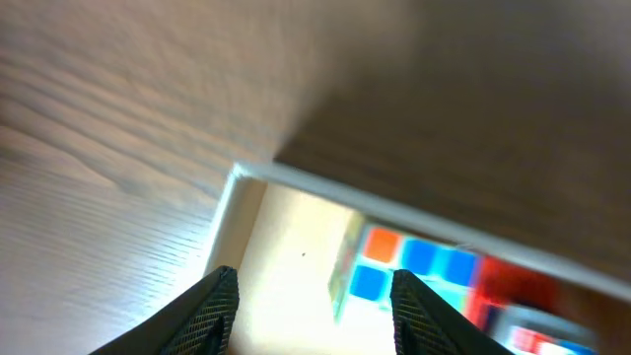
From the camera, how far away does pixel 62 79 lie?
204 millimetres

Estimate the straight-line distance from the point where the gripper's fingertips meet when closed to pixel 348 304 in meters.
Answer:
0.066

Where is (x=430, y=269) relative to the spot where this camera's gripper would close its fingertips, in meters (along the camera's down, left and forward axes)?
(0.010, -0.057, 0.058)

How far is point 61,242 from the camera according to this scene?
20.8 cm

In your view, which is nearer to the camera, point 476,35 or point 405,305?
point 405,305

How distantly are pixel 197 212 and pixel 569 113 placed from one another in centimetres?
25.2

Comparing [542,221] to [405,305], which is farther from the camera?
[542,221]

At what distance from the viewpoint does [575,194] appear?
210mm

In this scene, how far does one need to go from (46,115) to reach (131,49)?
2.76 inches

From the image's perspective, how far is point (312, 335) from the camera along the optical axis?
212mm

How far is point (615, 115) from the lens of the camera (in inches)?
8.21

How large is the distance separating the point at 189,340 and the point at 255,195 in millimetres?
146

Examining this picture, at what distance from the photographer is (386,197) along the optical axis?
8.24 inches

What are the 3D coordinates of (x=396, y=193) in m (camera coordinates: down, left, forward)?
(0.012, -0.055, 0.209)

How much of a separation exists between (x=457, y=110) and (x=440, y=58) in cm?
3.6

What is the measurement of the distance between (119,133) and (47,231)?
0.264 ft

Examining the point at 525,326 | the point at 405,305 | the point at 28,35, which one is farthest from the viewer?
the point at 28,35

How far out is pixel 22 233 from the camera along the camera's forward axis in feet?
0.682

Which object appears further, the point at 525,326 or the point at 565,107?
the point at 565,107

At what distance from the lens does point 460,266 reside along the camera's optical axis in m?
0.153

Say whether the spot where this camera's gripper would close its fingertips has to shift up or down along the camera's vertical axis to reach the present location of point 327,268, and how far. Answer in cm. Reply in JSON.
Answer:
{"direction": "down", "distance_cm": 2.6}

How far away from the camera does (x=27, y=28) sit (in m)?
0.203

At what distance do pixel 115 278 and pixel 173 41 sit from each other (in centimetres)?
15.9

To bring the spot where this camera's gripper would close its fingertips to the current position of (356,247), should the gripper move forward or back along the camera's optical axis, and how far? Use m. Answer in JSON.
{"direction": "forward", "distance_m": 0.065}

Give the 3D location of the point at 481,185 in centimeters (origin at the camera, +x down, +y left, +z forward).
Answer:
(0.6, -11.1, 21.0)

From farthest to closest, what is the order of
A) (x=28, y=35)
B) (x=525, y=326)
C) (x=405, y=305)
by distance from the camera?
(x=28, y=35), (x=525, y=326), (x=405, y=305)

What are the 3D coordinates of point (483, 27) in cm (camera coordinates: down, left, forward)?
(-9.6, -11.1, 20.5)
